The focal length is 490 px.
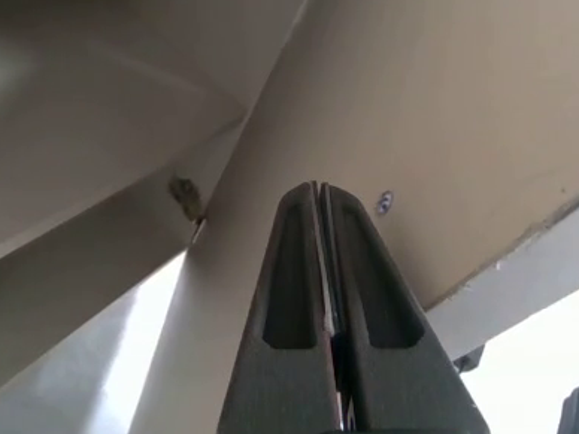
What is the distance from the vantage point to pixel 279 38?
48.4 cm

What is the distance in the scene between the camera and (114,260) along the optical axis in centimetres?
67.8

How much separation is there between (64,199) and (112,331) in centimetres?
41.8

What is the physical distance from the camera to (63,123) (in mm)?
436

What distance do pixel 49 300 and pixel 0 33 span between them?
1.055ft

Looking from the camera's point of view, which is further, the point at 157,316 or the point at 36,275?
the point at 157,316

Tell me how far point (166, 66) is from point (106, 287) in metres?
0.309

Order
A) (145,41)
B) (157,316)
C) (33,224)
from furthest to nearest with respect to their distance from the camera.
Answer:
(157,316) > (145,41) > (33,224)

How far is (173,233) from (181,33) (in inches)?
11.73

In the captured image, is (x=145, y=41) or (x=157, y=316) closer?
(x=145, y=41)

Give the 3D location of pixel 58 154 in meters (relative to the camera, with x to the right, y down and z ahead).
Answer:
(-0.200, -0.054, 0.416)

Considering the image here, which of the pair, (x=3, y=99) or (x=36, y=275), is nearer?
(x=3, y=99)

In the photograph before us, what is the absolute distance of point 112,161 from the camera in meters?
0.436

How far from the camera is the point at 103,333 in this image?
0.749m

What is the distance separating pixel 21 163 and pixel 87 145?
58 millimetres

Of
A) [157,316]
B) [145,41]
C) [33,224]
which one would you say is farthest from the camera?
[157,316]

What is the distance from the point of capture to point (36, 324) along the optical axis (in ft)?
1.931

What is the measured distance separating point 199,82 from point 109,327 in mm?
433

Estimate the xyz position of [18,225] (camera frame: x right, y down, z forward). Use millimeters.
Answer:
(-207, 7, 365)

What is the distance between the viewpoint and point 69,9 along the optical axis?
522mm

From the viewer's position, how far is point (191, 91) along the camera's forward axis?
1.743 ft

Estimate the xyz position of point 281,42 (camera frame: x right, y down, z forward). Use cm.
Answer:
(-0.8, -17.5, 48.7)

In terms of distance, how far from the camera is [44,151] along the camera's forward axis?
0.412 meters
